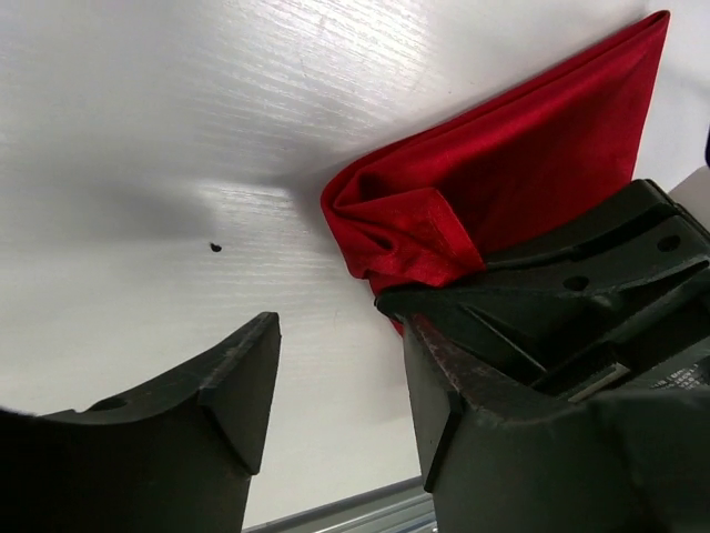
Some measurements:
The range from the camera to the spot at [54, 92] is 12.0 cm.
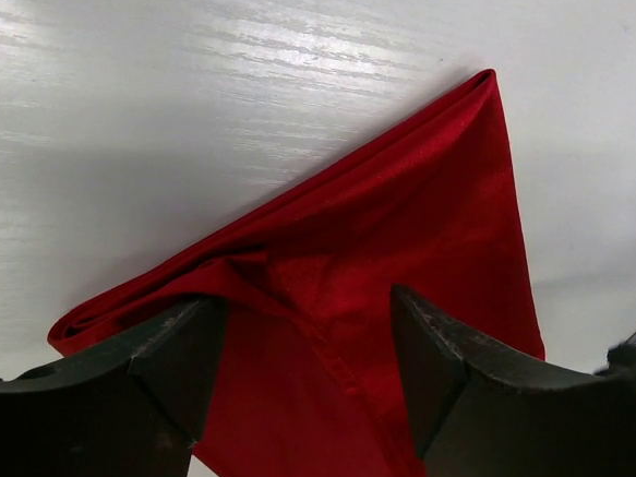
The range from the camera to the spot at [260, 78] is 13.1 cm.
